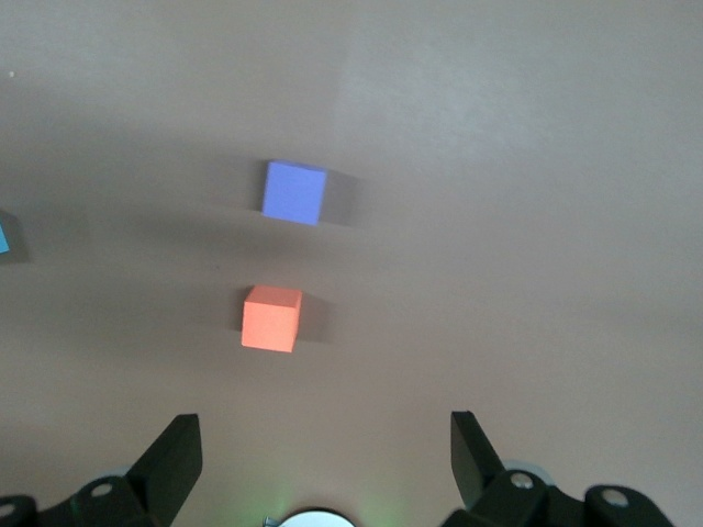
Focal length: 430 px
The side of the gripper that the blue block at x=293, y=192 is on is the left.
The distance from the fingertips to the orange block at x=271, y=307 is 36 centimetres.
The axial distance from the jaws to the blue block at x=293, y=192 is 31 centimetres.
In the gripper's camera frame, the direction toward the blue block at x=293, y=192 is up.
